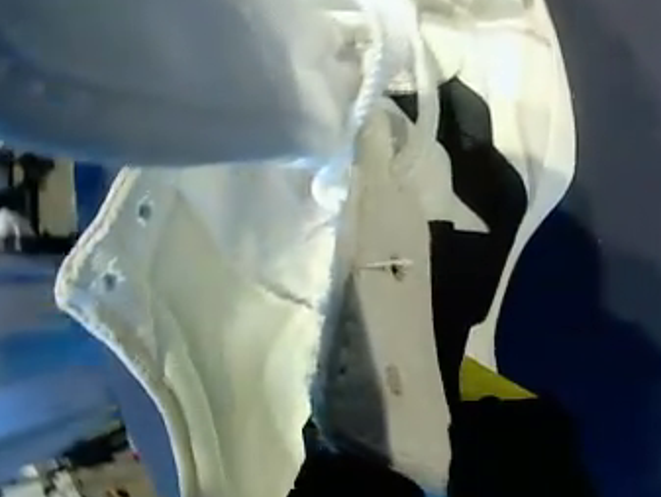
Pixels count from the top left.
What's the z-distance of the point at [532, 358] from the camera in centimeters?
20 cm
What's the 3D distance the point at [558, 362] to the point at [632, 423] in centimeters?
6 cm
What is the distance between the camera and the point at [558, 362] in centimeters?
19 cm
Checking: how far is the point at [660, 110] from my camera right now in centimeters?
16 cm
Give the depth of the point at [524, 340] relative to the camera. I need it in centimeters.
20 cm
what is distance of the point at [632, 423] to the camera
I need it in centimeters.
17 cm
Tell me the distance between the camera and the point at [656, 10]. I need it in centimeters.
15 cm
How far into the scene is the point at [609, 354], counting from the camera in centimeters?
18 cm
